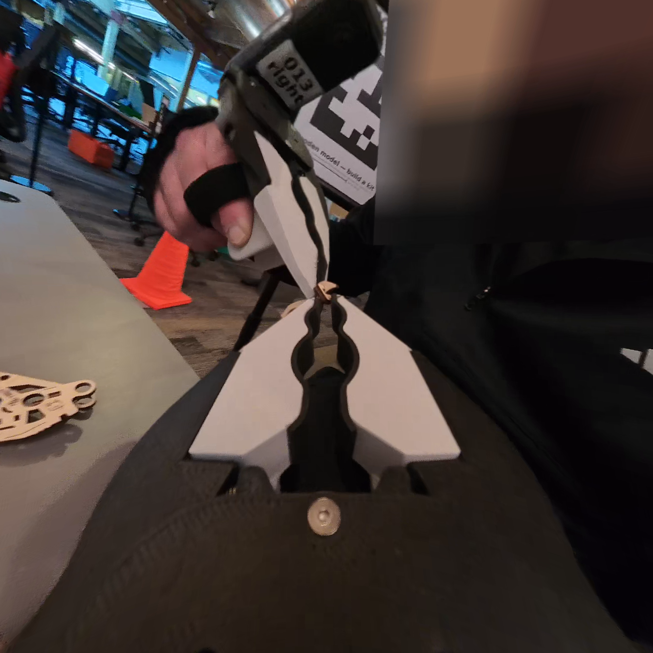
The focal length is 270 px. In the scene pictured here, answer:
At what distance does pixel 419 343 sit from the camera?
26.7 centimetres

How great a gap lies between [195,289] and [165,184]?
6.660 feet

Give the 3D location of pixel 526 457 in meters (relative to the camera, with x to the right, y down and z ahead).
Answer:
(0.150, 0.098, 0.205)

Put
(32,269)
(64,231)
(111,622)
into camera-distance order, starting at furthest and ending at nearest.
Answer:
(64,231), (32,269), (111,622)

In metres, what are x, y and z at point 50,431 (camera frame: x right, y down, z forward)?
(-0.171, 0.065, 0.169)

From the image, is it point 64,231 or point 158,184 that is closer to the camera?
point 158,184

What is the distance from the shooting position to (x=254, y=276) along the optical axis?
2.966 metres

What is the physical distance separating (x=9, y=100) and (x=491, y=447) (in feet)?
8.572

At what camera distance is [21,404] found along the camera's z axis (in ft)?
0.535

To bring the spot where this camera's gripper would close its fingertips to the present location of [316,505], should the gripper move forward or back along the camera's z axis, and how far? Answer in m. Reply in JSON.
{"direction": "back", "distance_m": 0.100}

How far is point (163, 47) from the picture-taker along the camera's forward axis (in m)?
4.960

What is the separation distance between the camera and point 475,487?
57 millimetres

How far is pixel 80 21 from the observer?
4.352 m

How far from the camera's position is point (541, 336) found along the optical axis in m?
0.210

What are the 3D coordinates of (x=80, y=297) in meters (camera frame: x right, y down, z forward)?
(-0.256, -0.031, 0.285)

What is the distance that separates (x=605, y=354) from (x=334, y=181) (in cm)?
50.6

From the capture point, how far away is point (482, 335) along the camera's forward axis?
24.1 centimetres

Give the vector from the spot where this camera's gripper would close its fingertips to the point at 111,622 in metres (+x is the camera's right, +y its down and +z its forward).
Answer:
(-0.030, 0.057, -0.113)

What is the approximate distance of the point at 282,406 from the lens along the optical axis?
0.245 feet

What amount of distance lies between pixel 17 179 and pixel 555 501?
10.594ft

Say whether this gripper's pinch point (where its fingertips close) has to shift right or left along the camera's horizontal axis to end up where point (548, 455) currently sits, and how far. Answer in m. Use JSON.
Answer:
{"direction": "right", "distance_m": 0.161}

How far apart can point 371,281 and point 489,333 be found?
0.656 feet

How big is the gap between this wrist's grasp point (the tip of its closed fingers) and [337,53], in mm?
157

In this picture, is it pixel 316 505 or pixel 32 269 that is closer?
pixel 316 505

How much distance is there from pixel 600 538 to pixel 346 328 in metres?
0.240

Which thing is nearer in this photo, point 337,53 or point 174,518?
point 174,518

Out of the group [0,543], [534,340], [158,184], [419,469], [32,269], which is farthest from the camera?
[32,269]
